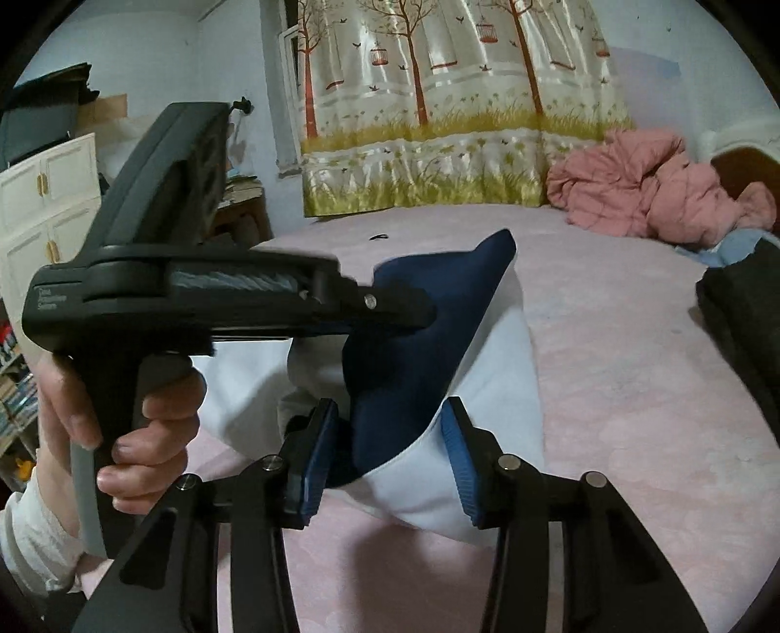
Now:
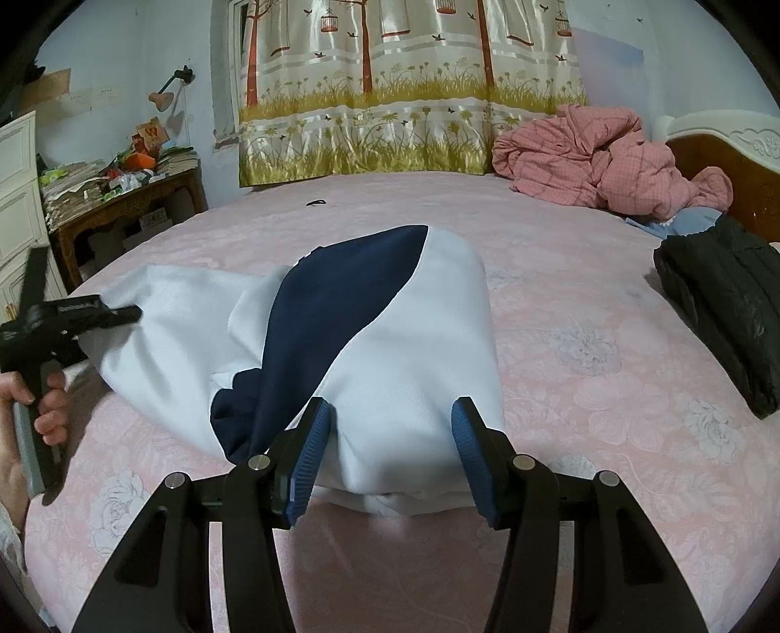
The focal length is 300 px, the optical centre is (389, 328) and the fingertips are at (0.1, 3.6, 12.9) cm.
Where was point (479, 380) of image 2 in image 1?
[517, 413]
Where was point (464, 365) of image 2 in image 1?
[502, 396]
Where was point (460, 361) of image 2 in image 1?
[498, 391]
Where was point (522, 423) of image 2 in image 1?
[548, 455]
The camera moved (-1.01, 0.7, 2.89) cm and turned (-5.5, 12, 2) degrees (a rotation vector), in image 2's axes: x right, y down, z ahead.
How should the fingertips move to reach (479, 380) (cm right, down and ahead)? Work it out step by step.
Same point in image 1: (517, 413)
Lens distortion: too large to triangulate
Depth by eye ≈ 13.3 cm
Right of the camera ≈ 4.2 cm
Down from the camera ≈ 2.4 cm
From the fingertips = (right, down, depth) - fingertips = (4.2, 2.4, 13.3) - (0.1, 3.6, 12.9) = (4.1, -1.2, 0.4) cm
If I closed now, would that point be between the fingertips? maybe
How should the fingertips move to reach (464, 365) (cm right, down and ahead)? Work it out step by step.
Same point in image 1: (502, 396)
Lens distortion: too large to triangulate
Depth by eye ≈ 13.7 cm
Right of the camera = (x - centre x) × depth / focal length = (464 - 389) × 13.7 / 300 = 3.4 cm
Down from the camera = (y - centre y) × depth / focal length = (365 - 328) × 13.7 / 300 = 1.7 cm
From the fingertips = (right, down, depth) - fingertips = (3.4, 1.7, 13.7) - (0.1, 3.6, 12.9) = (3.3, -1.9, 0.8) cm
If I closed now, would that point be between the fingertips? maybe
